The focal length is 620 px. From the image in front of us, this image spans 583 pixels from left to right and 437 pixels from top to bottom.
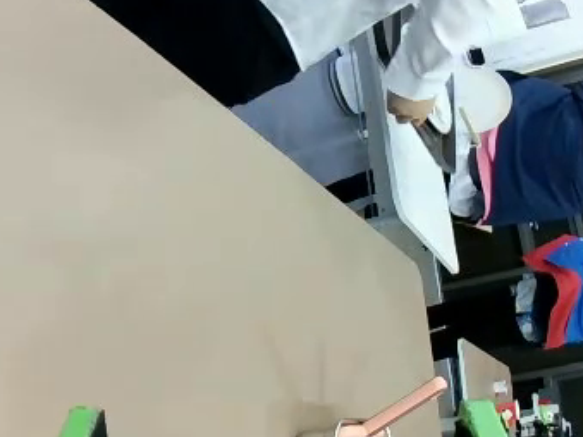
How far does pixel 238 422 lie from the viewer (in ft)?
1.89

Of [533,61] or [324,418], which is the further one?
[533,61]

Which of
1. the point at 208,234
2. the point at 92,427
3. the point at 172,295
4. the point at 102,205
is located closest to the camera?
the point at 92,427

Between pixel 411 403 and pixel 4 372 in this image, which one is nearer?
pixel 4 372

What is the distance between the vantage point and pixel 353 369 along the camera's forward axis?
2.833 feet

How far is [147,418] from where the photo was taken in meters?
0.46

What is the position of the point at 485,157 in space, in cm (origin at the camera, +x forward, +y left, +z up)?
(231.2, -74.3, 23.7)

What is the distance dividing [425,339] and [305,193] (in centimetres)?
55.0

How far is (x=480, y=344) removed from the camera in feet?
10.50

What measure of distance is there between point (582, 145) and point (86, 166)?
2.09 metres

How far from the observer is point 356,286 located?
953 mm

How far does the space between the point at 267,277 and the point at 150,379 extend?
243 millimetres

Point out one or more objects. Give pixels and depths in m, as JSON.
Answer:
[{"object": "taupe-brown table", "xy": [71, 221], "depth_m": 0.444}]

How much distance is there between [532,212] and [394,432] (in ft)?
5.30

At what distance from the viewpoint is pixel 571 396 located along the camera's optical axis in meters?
4.28

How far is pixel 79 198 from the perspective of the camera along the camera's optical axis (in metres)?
0.46

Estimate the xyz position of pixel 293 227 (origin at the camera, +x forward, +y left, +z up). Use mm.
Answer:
(794, -2, -12)

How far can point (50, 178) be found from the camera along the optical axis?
43.5 cm
